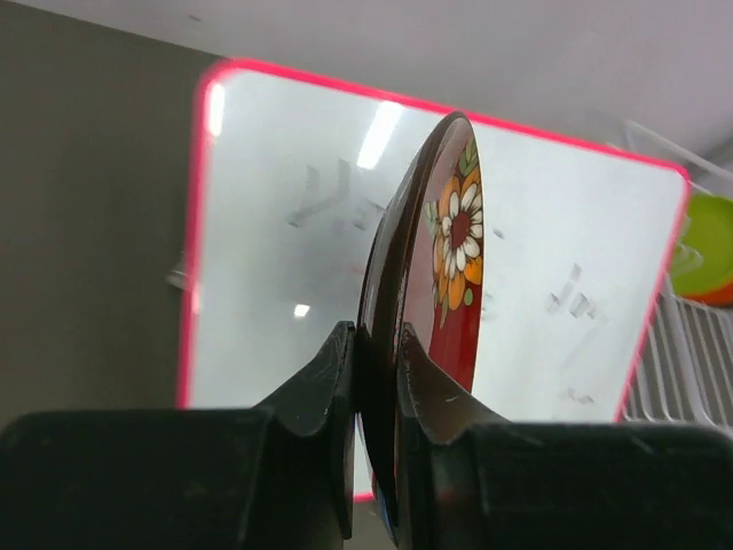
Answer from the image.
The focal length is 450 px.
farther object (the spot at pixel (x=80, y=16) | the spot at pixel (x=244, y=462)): spot at pixel (x=80, y=16)
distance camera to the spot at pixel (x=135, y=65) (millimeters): 445
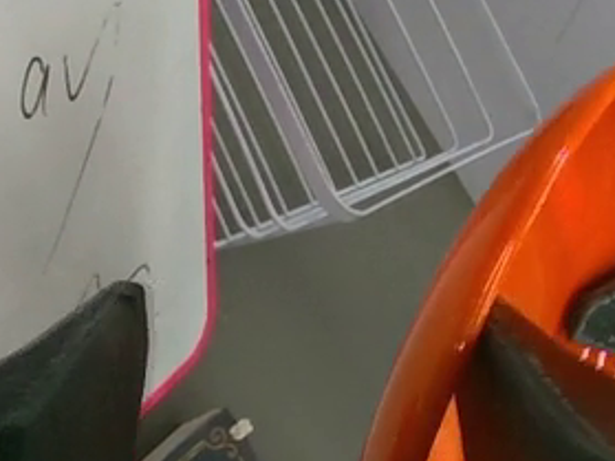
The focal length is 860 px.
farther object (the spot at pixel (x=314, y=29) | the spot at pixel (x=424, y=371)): spot at pixel (x=314, y=29)
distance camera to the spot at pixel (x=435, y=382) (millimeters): 129
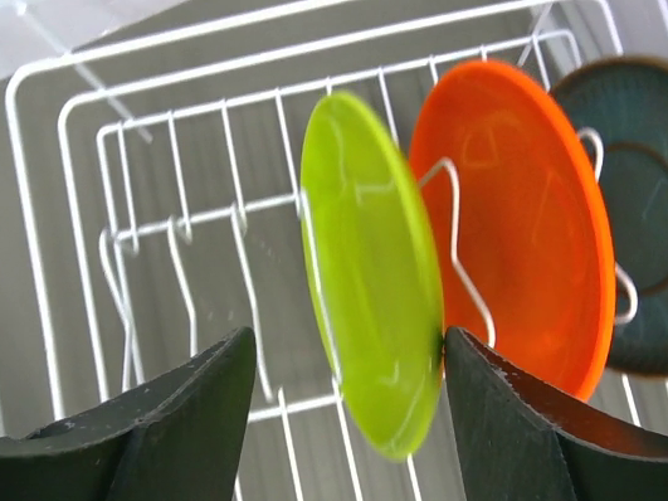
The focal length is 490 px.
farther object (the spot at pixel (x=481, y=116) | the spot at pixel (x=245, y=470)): spot at pixel (x=245, y=470)
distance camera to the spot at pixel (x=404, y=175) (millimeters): 162
